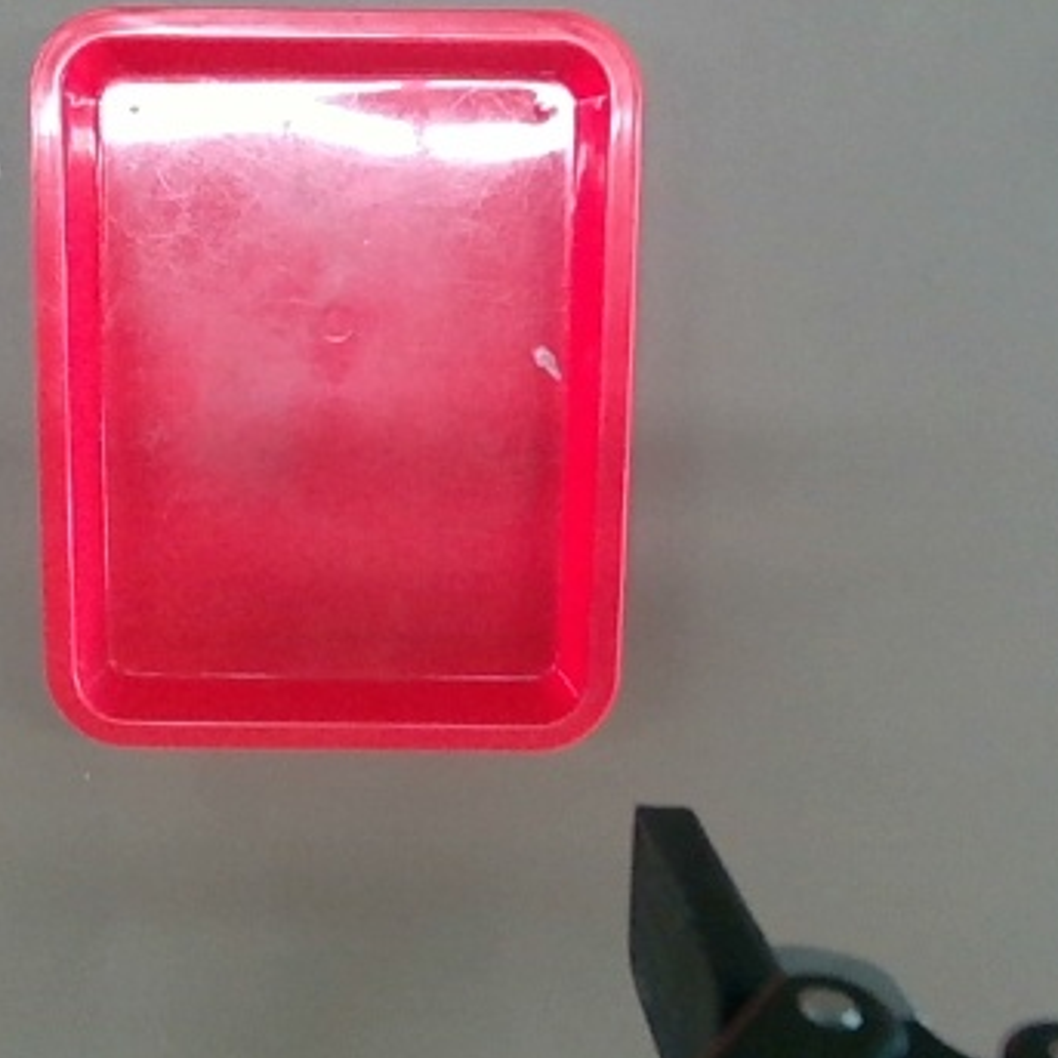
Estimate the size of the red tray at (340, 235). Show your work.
True size ~ 32.9 cm
Opposite edges: (328, 743), (335, 12)
Size in the image = sqrt((335 - 328)**2 + (743 - 12)**2) = 731 px
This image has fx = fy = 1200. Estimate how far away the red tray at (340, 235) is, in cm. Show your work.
Distance = focal length * true size / size in the image = 1200 * 32.9 / 731 = 54.0 cm
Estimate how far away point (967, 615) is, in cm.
57.5
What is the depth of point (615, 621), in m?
0.547
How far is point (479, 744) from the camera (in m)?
0.552
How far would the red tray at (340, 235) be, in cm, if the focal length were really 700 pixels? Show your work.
Distance = focal length * true size / size in the image = 700 * 32.9 / 731 = 31.5 cm
